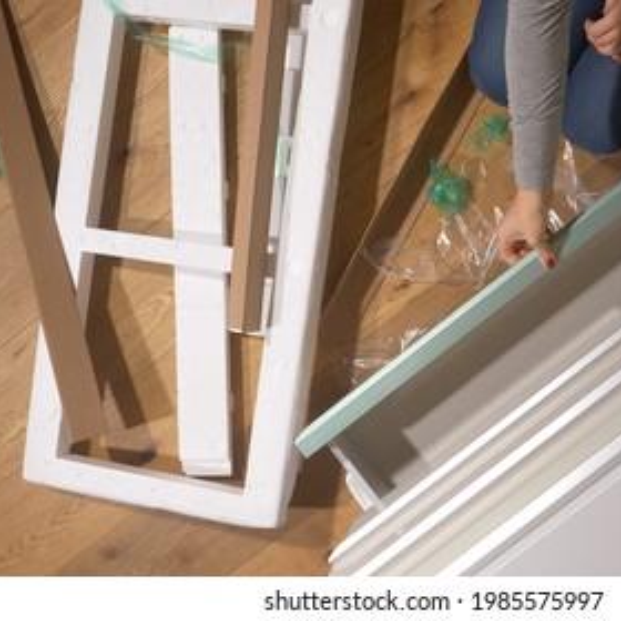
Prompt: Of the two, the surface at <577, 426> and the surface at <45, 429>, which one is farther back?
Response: The surface at <45, 429>.

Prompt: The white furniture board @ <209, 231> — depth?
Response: 2.16 m.

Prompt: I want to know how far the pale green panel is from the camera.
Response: 1.97 m.

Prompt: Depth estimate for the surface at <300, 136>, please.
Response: 2.09 m.

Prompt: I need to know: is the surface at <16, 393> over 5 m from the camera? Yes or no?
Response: No.

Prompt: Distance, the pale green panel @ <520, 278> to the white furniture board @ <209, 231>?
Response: 0.51 m.

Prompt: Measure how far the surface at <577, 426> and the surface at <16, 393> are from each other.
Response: 0.97 m.

